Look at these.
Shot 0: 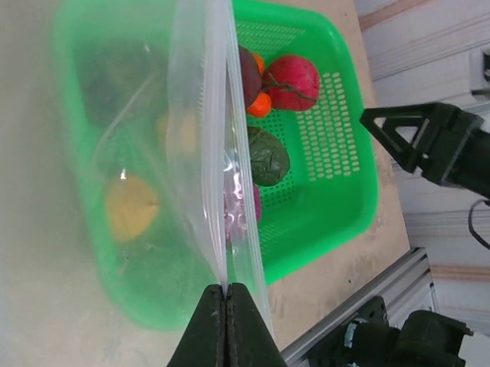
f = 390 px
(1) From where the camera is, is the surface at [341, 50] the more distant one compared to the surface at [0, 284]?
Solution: yep
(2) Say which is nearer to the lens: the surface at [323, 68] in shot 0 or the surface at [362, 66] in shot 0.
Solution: surface at [323, 68] in shot 0
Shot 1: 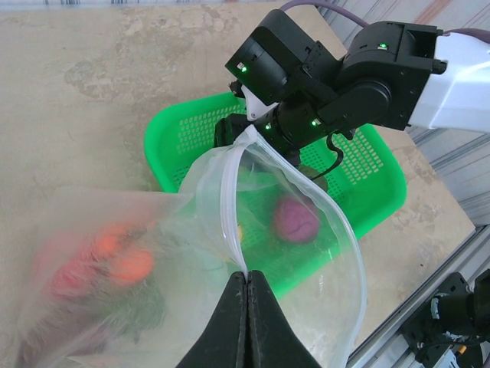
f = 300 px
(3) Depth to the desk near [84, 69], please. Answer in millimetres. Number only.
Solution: 468
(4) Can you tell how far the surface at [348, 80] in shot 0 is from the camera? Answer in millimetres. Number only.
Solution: 493
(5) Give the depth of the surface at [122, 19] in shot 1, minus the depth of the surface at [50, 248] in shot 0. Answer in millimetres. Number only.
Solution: 228
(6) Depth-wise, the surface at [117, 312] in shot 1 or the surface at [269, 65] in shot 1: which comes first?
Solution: surface at [269, 65] in shot 1
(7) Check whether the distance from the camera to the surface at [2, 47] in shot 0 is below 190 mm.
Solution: nope
